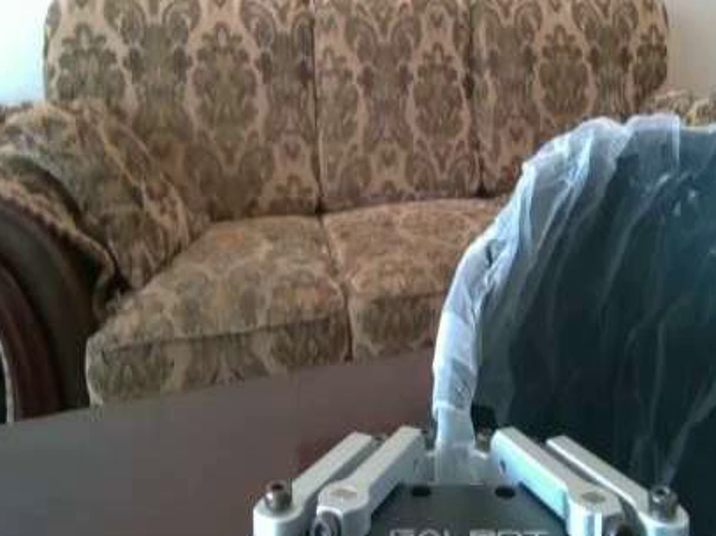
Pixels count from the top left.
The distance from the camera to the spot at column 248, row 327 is one hundred twenty-three centimetres.
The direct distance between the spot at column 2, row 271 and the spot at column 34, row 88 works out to ninety-three centimetres.
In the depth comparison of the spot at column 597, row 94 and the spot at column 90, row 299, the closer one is the spot at column 90, row 299.
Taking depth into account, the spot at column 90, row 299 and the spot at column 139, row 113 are fifty-six centimetres apart.
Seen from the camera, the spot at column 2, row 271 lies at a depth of one hundred seventeen centimetres.
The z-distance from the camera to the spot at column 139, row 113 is one hundred sixty-eight centimetres.
